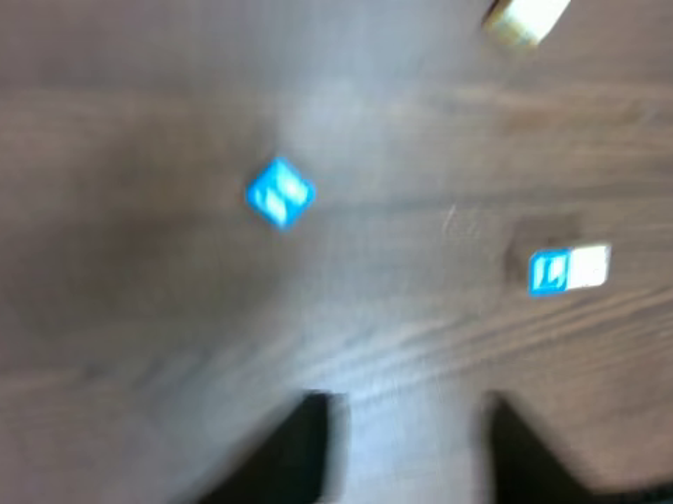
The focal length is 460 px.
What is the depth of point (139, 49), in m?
0.250
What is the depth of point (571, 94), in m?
0.320
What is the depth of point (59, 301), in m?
0.271
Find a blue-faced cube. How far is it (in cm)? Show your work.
Location: (281, 191)
Edges: (261, 175), (302, 213)
Span in pixels = √((302 - 261)² + (213 - 175)²) = 56 px
Actual span ≈ 3.1 cm
Distance from the camera = focal length · actual span / span in pixels = 460 · 3.1 / 56 = 25.5 cm
